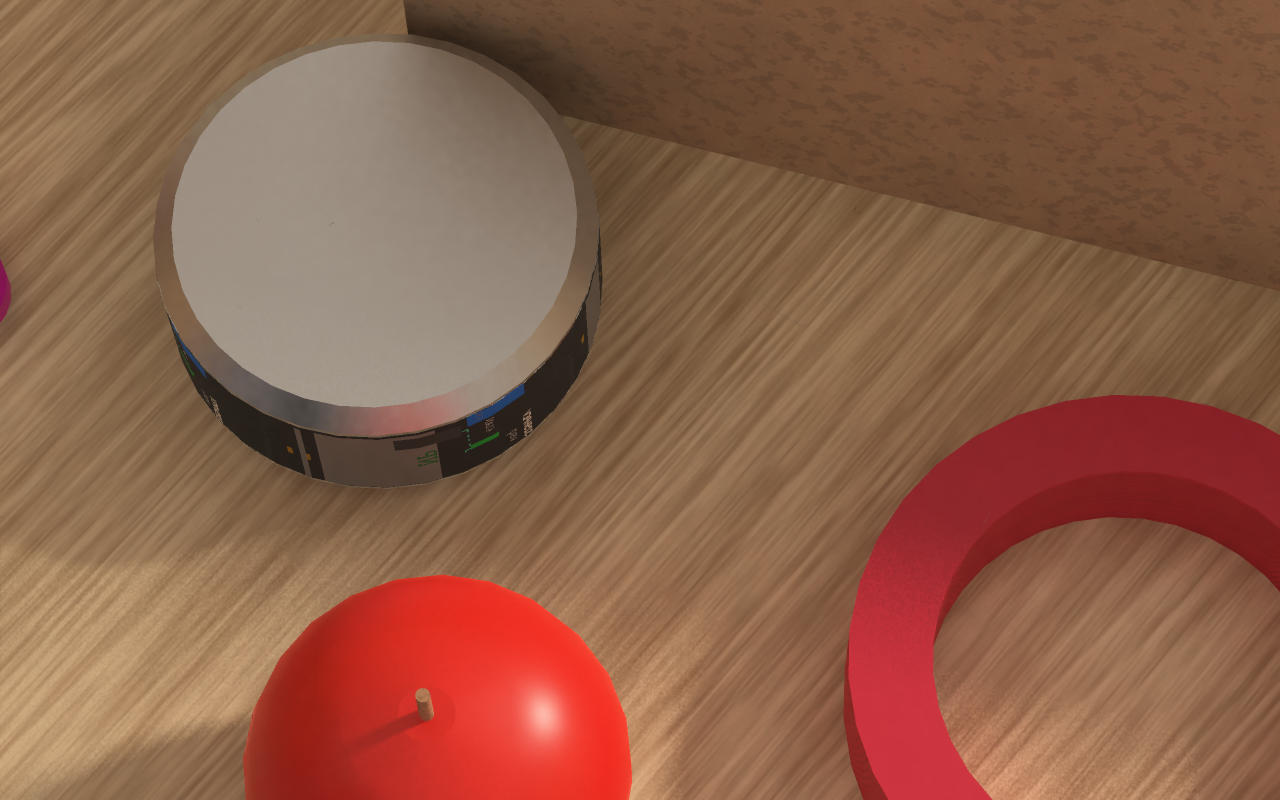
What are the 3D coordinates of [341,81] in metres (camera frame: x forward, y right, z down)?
(0.706, -0.058, -0.061)

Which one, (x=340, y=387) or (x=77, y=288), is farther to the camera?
(x=77, y=288)

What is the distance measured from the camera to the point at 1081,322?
722 millimetres

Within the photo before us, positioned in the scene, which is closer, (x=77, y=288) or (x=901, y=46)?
(x=901, y=46)

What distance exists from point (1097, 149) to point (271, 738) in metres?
0.192

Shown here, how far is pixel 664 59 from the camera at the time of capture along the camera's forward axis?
2.320 ft

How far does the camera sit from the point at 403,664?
63.0cm

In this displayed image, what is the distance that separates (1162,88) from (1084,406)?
6.4 centimetres

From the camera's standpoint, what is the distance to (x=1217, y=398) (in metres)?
0.715

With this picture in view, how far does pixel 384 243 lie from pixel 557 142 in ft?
0.127

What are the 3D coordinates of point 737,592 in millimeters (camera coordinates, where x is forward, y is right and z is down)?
(701, 19, 37)

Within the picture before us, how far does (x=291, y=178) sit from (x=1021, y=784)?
17.9cm

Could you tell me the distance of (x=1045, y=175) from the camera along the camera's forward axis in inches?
27.84

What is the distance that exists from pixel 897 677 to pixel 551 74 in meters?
0.144

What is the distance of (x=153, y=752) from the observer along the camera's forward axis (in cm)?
69.0

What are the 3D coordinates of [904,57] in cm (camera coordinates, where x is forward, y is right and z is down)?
(68.0, 4.9, -6.4)

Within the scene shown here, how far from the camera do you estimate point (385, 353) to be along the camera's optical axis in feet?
2.241

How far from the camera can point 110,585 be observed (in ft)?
2.307

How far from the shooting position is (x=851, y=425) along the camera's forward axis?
71.4 centimetres

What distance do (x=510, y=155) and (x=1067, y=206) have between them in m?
0.110
